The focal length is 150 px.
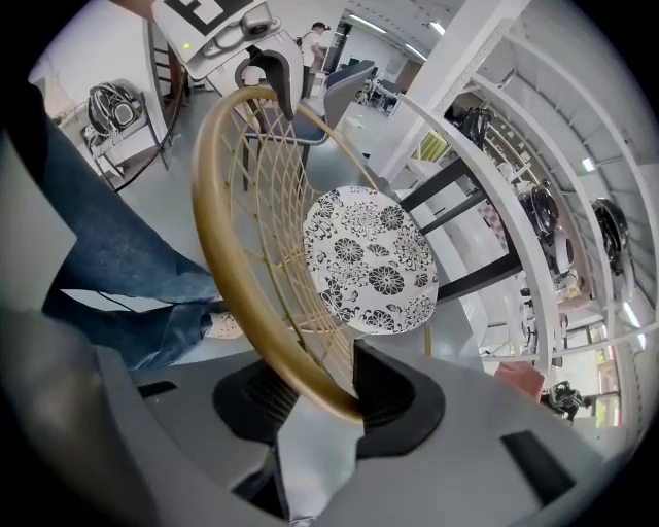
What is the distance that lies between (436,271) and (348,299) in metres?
0.273

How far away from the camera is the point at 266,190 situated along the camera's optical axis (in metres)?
0.940

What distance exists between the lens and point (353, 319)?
25.5cm

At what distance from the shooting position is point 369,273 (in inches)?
12.81

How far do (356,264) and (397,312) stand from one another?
0.422ft

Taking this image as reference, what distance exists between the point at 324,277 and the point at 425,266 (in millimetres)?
275

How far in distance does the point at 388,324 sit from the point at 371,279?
0.102 m

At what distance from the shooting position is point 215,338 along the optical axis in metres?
0.598

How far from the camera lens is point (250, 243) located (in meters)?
0.791

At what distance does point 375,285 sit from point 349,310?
0.266ft

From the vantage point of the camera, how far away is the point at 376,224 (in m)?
0.410

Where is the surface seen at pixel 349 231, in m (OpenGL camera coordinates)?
(0.042, 0.069, -0.373)

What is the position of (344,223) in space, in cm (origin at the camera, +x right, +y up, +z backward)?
(3.0, 8.9, -37.9)

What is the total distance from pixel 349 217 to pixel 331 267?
16.1cm

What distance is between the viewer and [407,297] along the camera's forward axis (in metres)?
0.305

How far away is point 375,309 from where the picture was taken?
262 millimetres

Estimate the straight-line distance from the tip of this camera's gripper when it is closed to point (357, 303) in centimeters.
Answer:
16.4

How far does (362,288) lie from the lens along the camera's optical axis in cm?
29.1

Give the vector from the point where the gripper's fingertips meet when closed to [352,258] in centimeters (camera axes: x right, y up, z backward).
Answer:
(5.1, 5.4, -22.5)

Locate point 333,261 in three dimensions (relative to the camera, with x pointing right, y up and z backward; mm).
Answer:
(2, -5, -309)
